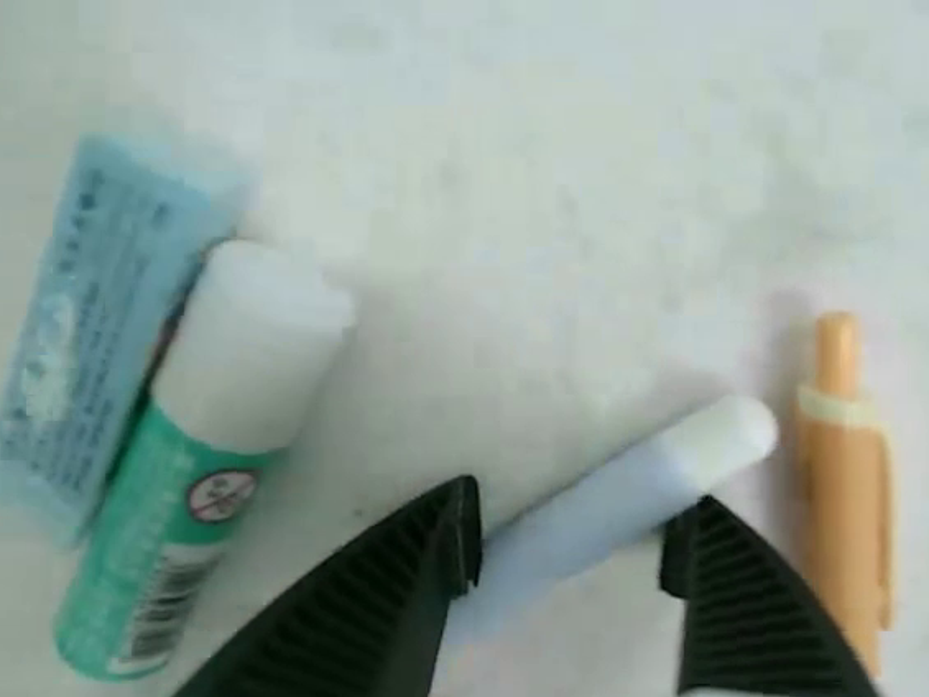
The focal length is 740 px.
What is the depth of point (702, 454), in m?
0.110
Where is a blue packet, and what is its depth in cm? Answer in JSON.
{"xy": [89, 329], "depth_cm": 9.1}
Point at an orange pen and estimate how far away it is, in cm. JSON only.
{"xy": [845, 477], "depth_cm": 10.5}
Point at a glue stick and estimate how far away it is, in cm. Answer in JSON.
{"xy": [206, 446], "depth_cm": 9.6}
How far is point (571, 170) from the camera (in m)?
0.098
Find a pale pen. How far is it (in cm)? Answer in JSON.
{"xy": [632, 484], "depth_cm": 11.4}
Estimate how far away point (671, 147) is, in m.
0.096
